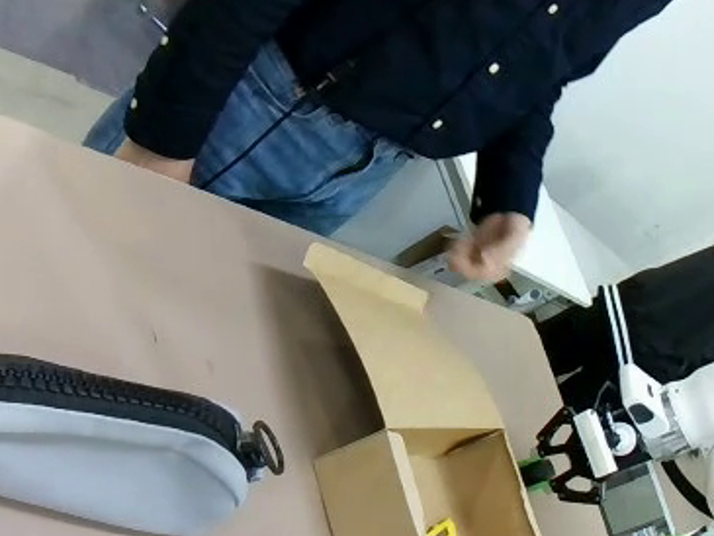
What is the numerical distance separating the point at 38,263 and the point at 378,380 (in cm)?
29.6

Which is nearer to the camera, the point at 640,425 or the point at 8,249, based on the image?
the point at 8,249

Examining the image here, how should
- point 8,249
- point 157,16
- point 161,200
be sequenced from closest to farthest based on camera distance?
point 8,249
point 161,200
point 157,16

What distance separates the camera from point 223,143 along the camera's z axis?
792 mm

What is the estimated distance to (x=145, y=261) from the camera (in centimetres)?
56.8

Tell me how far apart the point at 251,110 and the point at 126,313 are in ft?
1.062

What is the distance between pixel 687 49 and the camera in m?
2.214

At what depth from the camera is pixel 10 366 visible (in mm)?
336

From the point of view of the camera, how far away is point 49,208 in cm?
51.2

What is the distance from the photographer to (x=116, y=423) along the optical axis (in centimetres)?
36.4

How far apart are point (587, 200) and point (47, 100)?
2.170 metres

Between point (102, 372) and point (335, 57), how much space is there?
0.407 metres

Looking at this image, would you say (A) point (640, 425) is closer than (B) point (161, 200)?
No

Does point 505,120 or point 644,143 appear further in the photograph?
point 644,143

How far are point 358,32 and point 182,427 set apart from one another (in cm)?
45.7

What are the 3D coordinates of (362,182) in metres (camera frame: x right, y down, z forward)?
(0.007, -0.109, 0.902)

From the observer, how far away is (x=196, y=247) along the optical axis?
62.8cm

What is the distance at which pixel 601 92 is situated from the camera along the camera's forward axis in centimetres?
234.5

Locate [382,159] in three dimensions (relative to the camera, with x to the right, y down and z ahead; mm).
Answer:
(31, -135, 874)

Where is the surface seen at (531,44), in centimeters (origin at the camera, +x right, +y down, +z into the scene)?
(18.1, -24.1, 71.5)

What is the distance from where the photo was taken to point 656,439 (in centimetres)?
76.0

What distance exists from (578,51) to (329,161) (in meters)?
0.314

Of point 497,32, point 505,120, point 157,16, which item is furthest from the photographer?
point 157,16
